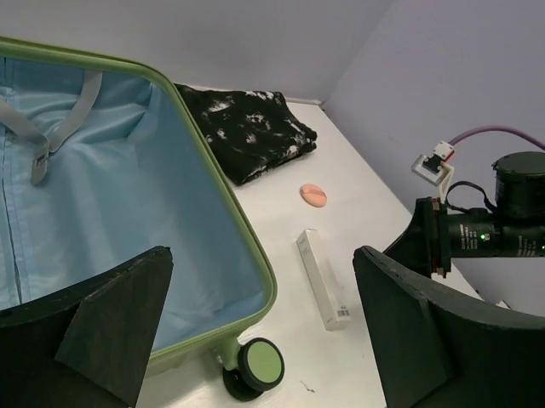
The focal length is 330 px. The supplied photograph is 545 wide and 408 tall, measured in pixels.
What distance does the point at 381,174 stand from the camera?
3.126ft

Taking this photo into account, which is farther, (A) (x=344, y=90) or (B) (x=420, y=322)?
(A) (x=344, y=90)

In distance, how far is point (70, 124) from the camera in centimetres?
46.4

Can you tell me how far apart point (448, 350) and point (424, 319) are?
0.035 ft

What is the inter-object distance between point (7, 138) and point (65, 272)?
208 mm

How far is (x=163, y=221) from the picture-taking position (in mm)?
467

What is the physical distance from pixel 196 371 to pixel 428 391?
1.153 feet

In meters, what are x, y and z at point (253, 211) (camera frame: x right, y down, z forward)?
(-0.038, 0.004, 0.583)

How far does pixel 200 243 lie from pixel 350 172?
0.514 meters

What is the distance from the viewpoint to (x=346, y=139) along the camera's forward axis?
94.2 cm

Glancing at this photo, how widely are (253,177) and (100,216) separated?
283 millimetres

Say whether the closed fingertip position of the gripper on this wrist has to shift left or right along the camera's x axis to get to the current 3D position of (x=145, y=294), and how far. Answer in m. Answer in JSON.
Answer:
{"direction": "left", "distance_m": 0.040}

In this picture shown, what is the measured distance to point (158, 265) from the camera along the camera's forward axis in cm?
13.2

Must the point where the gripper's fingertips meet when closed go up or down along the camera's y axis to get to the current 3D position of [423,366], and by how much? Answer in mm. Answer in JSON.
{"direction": "down", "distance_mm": 22}

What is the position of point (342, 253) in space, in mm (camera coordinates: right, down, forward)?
(127, 84, 624)

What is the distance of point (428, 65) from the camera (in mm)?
819

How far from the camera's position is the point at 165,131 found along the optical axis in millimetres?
504

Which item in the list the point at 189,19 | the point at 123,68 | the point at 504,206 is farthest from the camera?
the point at 189,19

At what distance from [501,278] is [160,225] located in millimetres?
755

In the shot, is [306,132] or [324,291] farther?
[306,132]

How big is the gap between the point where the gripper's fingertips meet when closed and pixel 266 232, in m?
0.419

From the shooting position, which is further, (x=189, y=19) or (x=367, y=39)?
(x=367, y=39)

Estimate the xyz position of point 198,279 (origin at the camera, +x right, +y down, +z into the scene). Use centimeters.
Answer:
(-9.7, 9.0, 42.5)

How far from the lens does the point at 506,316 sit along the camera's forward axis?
0.207ft

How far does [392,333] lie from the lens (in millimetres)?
100

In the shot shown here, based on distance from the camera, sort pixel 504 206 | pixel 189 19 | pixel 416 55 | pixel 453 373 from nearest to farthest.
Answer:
1. pixel 453 373
2. pixel 504 206
3. pixel 189 19
4. pixel 416 55

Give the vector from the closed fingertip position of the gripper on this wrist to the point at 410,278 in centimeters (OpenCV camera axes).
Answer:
(4.6, 0.4, -5.1)
